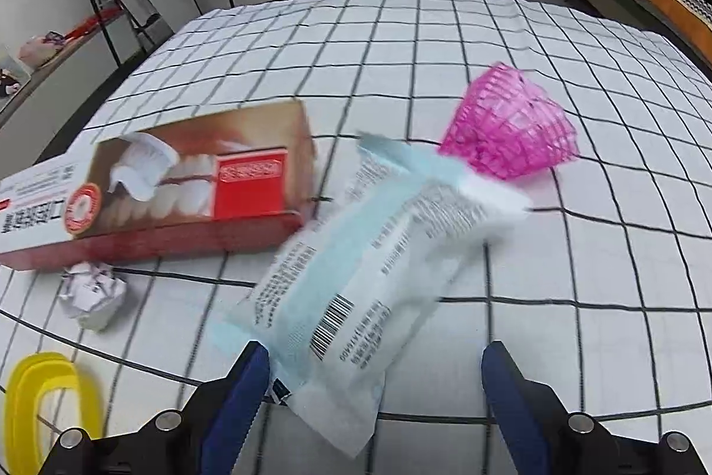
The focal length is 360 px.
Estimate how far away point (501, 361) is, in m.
0.101
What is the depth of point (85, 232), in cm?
11.7
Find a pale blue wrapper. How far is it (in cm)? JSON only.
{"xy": [362, 268], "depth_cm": 11.2}
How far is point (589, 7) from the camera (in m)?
1.306
